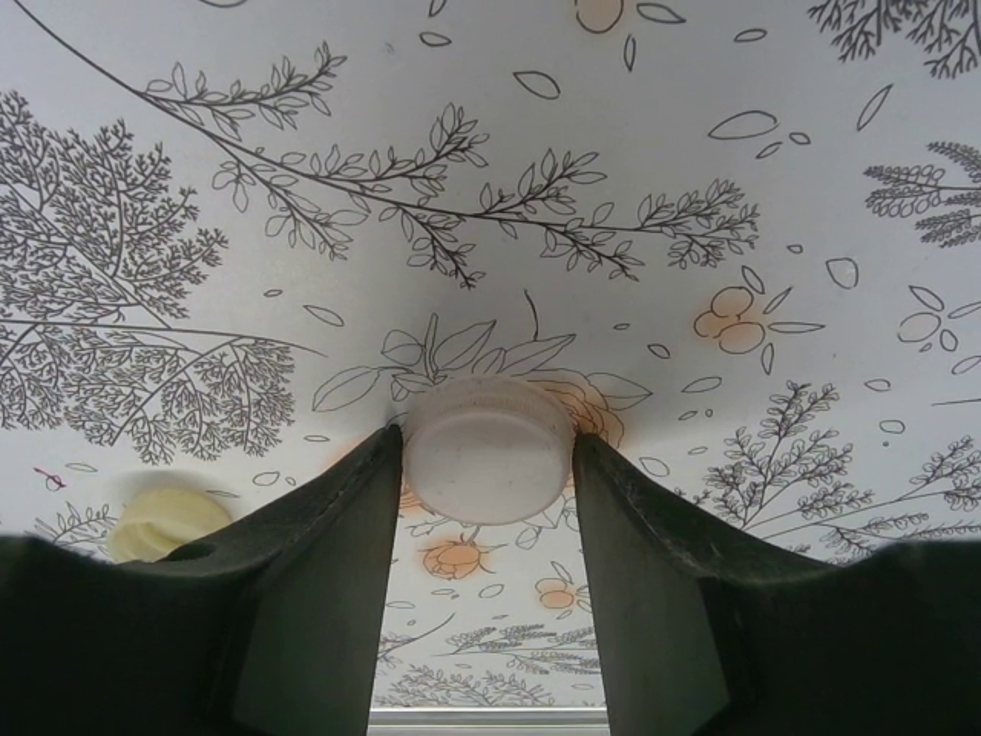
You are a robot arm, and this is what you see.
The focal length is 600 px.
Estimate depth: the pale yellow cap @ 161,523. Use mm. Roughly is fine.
168 millimetres
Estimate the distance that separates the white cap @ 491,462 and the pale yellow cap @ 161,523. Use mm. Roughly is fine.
100 millimetres
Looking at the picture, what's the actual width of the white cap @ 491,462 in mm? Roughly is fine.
39 millimetres
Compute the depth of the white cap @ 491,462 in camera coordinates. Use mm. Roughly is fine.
137 millimetres
